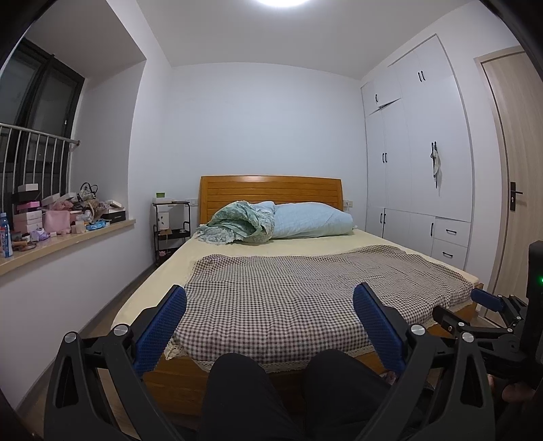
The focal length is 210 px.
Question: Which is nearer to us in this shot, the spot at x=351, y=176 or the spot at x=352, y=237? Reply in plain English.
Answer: The spot at x=352, y=237 is the nearer one.

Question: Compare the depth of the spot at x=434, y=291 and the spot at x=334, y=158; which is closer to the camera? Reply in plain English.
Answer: The nearer one is the spot at x=434, y=291.

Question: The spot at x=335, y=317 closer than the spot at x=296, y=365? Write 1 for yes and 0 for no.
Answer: 0

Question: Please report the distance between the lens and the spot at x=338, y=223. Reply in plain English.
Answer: Around 1.92 meters.

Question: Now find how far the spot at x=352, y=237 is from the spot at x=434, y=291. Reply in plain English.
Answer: Roughly 1.19 meters in a straight line.

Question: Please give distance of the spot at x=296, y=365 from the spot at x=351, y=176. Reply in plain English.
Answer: Roughly 2.67 meters.

